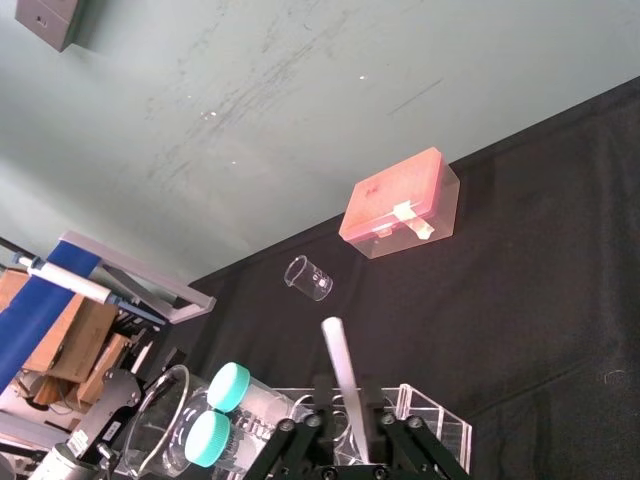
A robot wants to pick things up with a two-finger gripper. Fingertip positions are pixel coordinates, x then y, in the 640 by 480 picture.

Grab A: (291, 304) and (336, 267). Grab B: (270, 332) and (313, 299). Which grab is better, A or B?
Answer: A

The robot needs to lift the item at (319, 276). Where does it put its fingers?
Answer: [[297, 301], [326, 262]]

